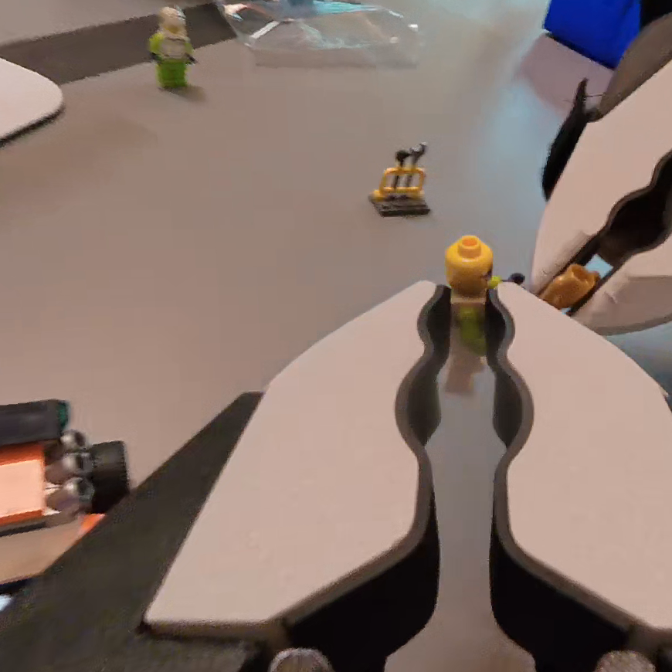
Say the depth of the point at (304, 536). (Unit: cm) 7.4 cm.
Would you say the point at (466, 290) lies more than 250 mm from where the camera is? no
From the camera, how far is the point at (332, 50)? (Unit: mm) The depth is 495 mm.
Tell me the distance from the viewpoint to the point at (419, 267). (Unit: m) Close to 0.322 m.
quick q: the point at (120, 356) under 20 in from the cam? yes
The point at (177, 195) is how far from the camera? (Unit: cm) Estimated at 32.8 cm.
